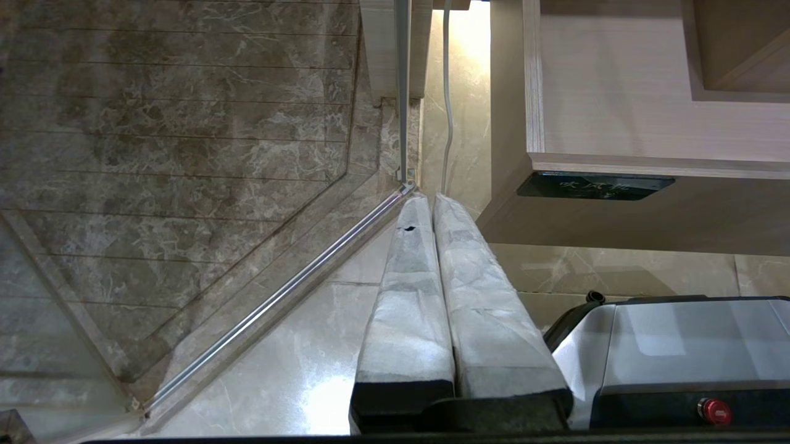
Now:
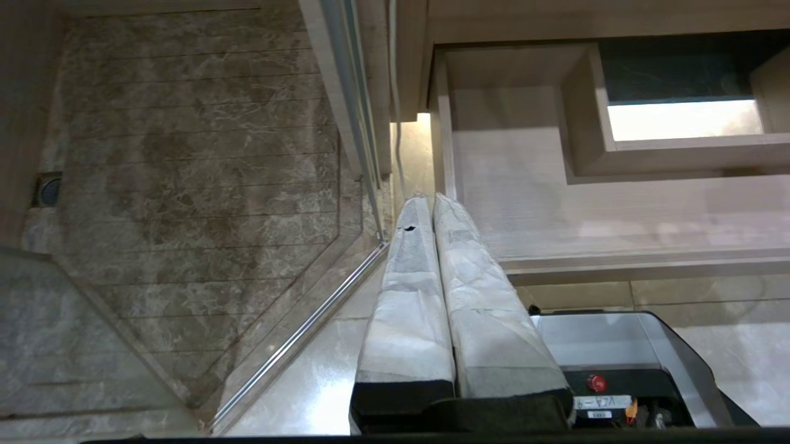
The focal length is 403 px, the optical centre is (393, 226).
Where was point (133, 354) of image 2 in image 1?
[57, 301]
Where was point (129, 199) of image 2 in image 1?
[83, 106]
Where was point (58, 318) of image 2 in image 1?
out of view
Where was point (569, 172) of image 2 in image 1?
[696, 83]
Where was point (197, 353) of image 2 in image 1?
[143, 309]
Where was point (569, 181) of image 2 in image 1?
[695, 96]
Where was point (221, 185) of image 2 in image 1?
[201, 99]
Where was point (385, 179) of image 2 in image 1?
[414, 105]
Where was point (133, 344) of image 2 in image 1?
[62, 289]
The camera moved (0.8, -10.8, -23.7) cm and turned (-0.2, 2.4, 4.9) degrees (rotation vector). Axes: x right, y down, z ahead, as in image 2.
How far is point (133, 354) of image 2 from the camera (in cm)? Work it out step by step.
Same point in image 1: (57, 301)
Lens distortion: small
Without the rotation = (57, 301) rotated by (0.2, -2.4, -4.9) degrees = (36, 332)
Disparity in x = 36 - 133 = -97 px
Pixels from centre = 36 - 393 = -357 px
Depth = (focal length * move right - pixels from centre * move ahead) / disparity = (403 * 0.8 - (-357) * (-23.7)) / (-97) = (322.4 - 8460.9) / (-97) = -8138.5 / (-97) = 83.9 cm
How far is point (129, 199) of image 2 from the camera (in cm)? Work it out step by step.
Same point in image 1: (83, 106)
Lens distortion: small
Without the rotation = (83, 106) rotated by (0.2, -2.4, -4.9) degrees = (45, 129)
Disparity in x = 45 - 129 = -84 px
Pixels from centre = 45 - 393 = -348 px
Depth = (focal length * move right - pixels from centre * move ahead) / disparity = (403 * 0.8 - (-348) * (-23.7)) / (-84) = (322.4 - 8247.6) / (-84) = -7925.2 / (-84) = 94.3 cm
